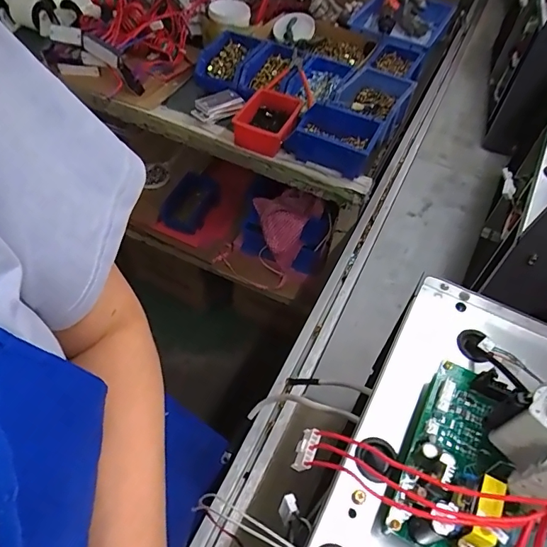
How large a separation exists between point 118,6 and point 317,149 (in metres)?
0.56

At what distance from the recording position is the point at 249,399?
1.46 meters

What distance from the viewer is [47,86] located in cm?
24.1

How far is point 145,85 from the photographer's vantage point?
962 mm

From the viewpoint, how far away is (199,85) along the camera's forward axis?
3.187 feet

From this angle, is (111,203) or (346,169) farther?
(346,169)

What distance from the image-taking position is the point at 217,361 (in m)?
1.49

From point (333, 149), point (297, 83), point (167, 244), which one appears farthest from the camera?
point (167, 244)

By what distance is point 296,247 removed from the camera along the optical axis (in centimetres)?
105.0

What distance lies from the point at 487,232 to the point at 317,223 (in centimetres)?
35.9

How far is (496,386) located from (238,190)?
37.66 inches

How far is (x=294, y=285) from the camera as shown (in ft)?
3.63

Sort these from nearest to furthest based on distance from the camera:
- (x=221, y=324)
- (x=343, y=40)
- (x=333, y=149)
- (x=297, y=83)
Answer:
(x=333, y=149) < (x=297, y=83) < (x=343, y=40) < (x=221, y=324)

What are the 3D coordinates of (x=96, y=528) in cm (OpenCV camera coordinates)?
(-9.6, 13.8, 24.6)

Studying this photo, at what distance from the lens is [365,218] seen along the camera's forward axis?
0.85m

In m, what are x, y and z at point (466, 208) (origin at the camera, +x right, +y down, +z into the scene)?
(0.362, -0.122, 0.854)

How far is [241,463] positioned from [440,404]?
1.036 ft

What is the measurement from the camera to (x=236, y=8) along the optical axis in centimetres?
111.7

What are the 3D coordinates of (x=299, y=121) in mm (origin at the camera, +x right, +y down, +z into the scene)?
(52, -306, 918)

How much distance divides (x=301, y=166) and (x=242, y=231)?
321 mm

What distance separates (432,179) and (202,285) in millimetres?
815

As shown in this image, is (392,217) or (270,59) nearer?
(392,217)
